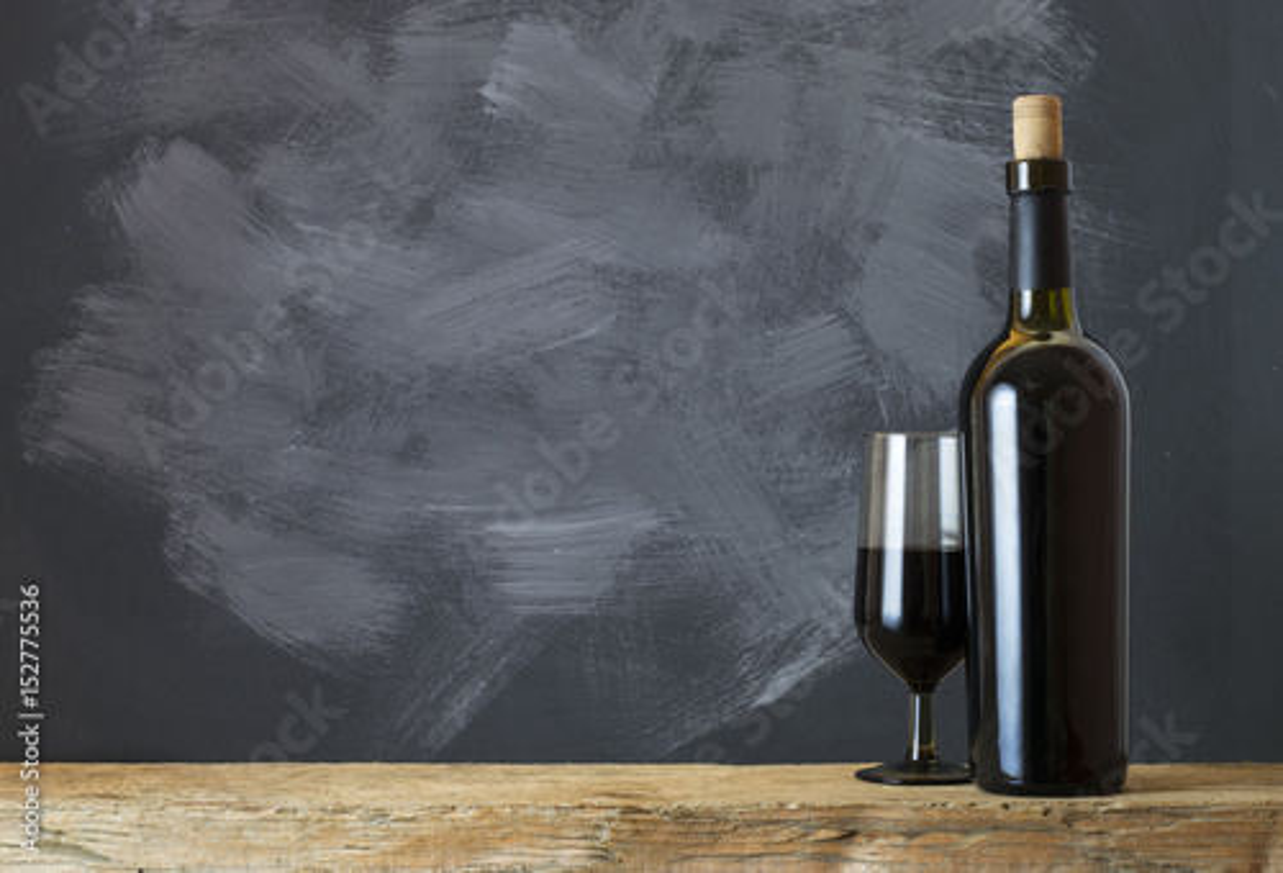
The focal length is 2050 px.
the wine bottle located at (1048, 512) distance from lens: 3.1 feet.
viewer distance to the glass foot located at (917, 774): 3.2 feet.
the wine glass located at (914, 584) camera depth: 3.2 feet.
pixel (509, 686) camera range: 4.1 feet.
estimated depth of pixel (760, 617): 4.1 feet.
